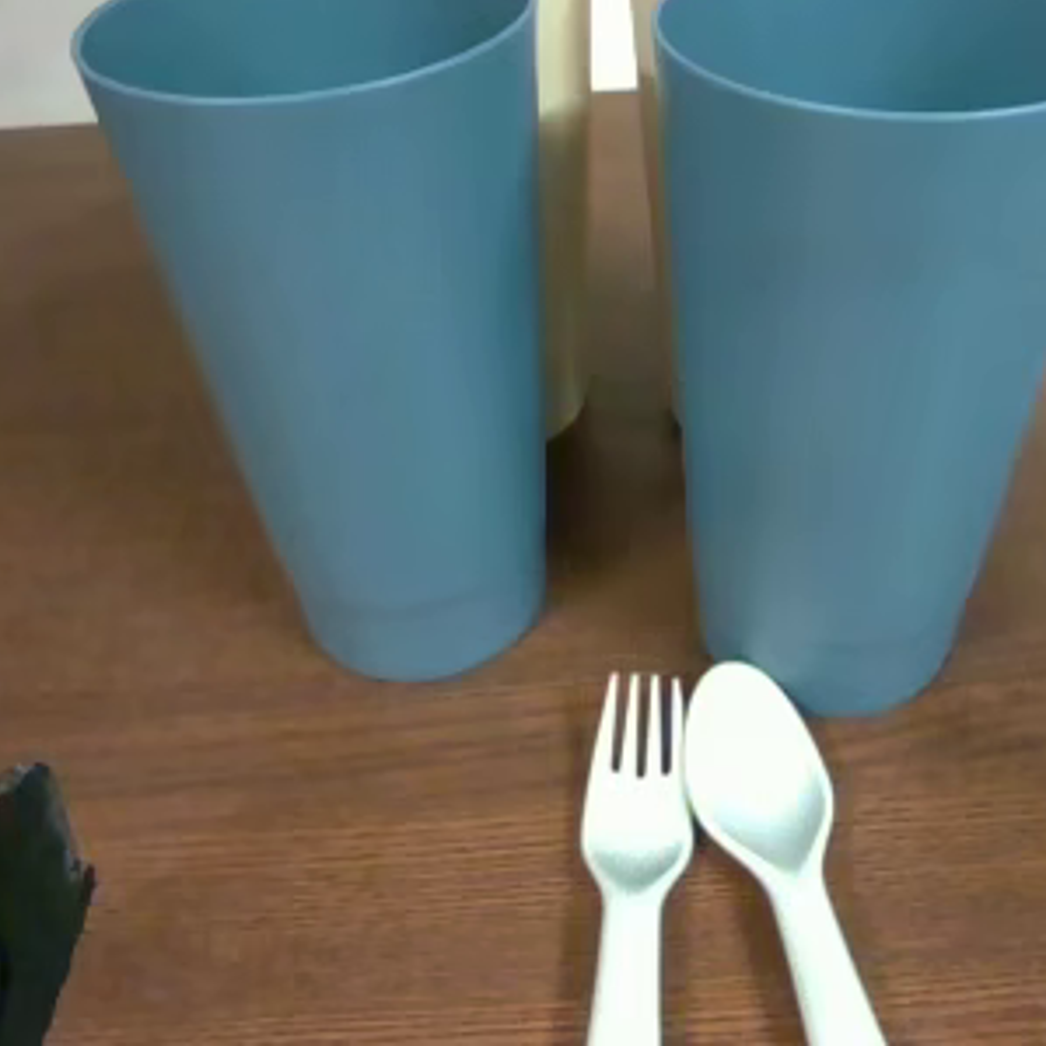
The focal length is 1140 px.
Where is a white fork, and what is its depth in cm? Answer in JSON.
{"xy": [634, 799], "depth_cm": 26.7}
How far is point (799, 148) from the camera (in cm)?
18.6
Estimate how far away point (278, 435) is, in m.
0.25
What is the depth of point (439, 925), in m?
0.25
